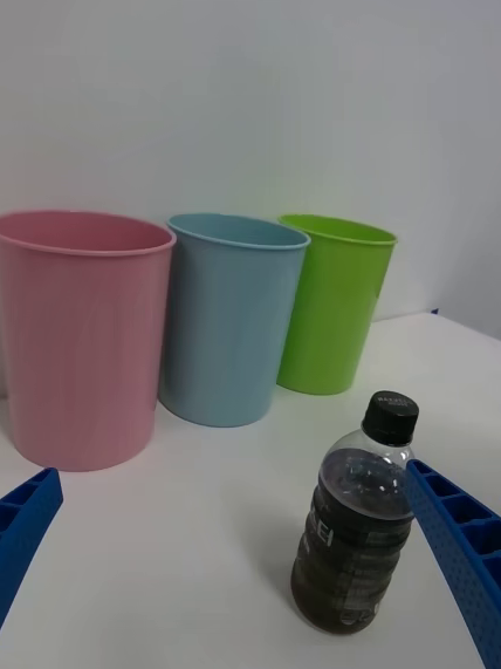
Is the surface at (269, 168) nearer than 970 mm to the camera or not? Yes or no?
yes

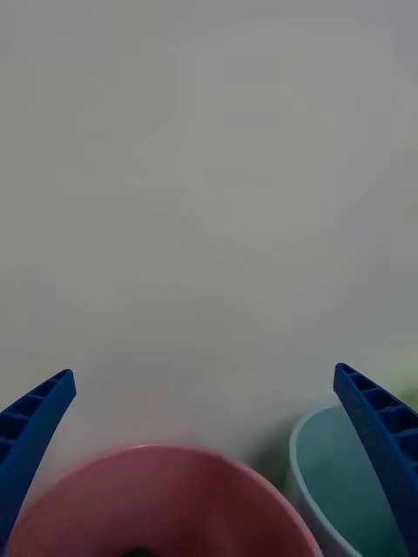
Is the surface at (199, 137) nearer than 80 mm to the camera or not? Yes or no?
no

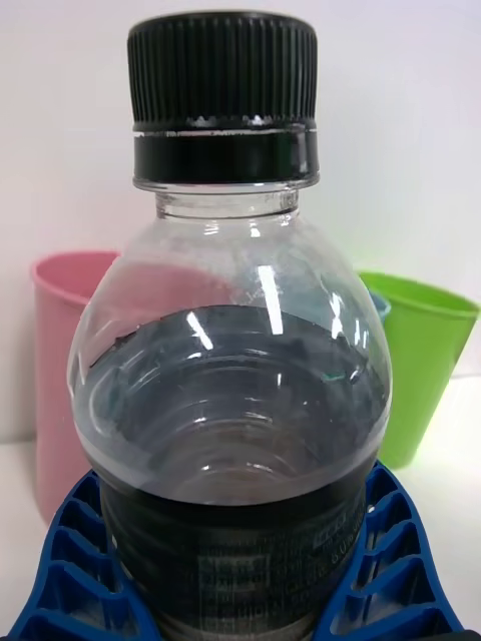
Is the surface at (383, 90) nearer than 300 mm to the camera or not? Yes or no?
no

